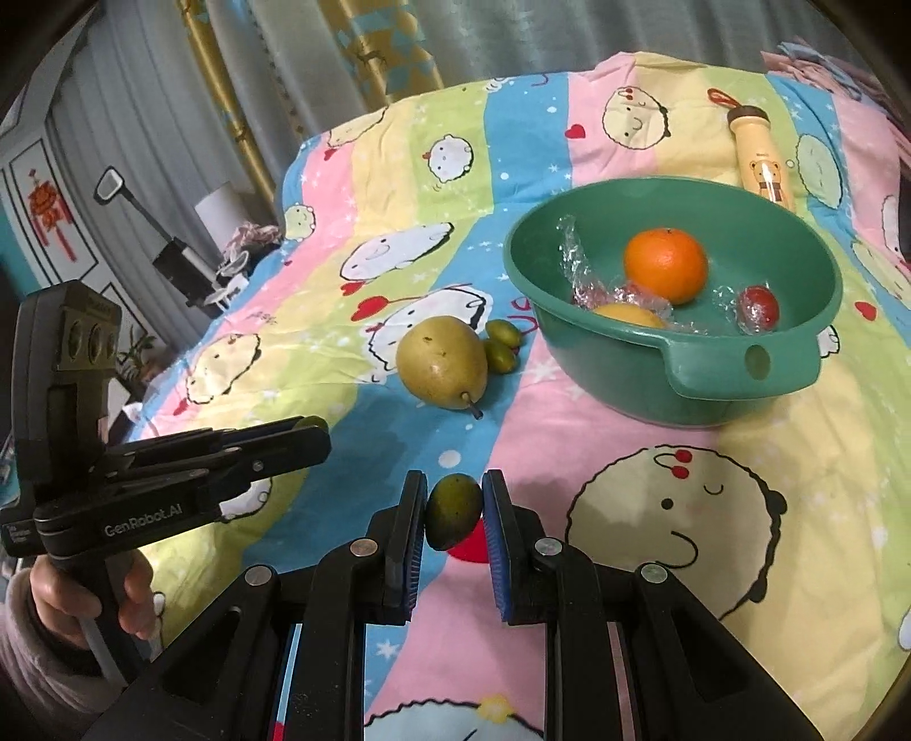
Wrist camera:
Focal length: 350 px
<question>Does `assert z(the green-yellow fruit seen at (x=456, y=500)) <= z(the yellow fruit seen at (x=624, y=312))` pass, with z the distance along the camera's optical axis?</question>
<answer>yes</answer>
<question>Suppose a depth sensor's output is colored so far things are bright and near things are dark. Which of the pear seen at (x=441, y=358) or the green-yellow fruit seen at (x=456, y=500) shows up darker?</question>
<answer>the green-yellow fruit</answer>
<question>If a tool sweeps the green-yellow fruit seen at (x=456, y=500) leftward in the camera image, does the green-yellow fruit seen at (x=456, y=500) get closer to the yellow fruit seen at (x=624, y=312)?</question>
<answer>no</answer>
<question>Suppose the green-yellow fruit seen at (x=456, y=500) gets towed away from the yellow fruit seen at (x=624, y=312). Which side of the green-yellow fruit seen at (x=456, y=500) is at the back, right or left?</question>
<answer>right</answer>
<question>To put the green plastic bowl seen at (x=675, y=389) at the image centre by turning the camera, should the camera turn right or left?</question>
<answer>right</answer>
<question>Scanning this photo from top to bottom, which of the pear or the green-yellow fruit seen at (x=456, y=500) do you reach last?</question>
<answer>the green-yellow fruit</answer>
